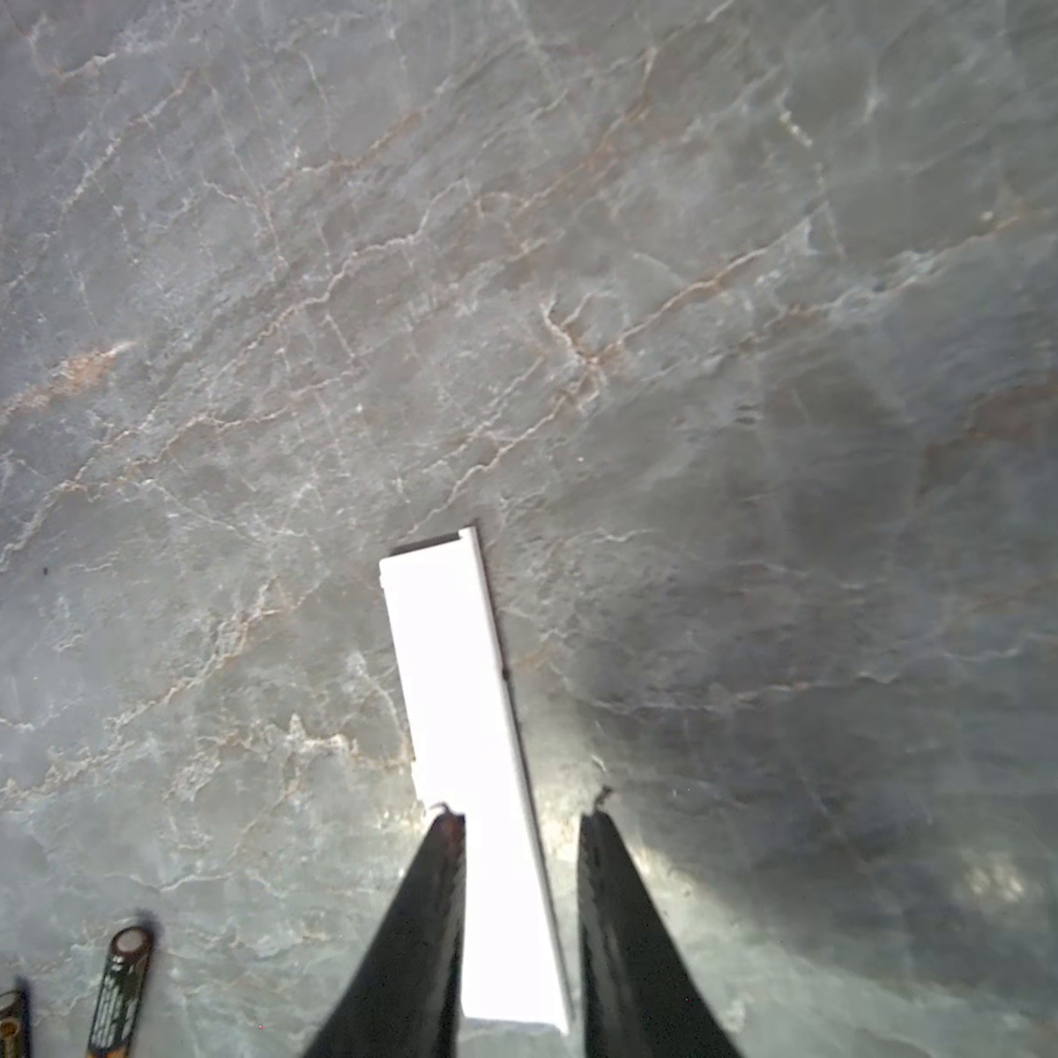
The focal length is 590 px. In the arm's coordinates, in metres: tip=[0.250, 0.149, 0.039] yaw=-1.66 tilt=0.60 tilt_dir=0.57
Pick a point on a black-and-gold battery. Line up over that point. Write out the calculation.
Black-and-gold battery: at (131, 945)
Where the gripper would land: (571, 780)
Error right in the image ≈ -0.129 m
Error up in the image ≈ -0.065 m
Image right, in the arm's axes = (cos(yaw), sin(yaw)) = (cos(-1.66), sin(-1.66)) = (-0.089, -0.996)
Image up, in the arm's axes = (-sin(yaw), cos(yaw)) = (0.996, -0.089)
Move = error right × image right + error up × image up = -0.129 × (-0.089, -0.996) + (-0.065) × (0.996, -0.089) = (-0.053, 0.134) m
New position = tip + move = (0.250, 0.149) + (-0.053, 0.134) = (0.197, 0.283) m
Distance to move = √((-0.053)² + 0.134²) = 0.144 m
Lined up before moving (within 0.02 m)? 0.144 ≥ 0.02, so no
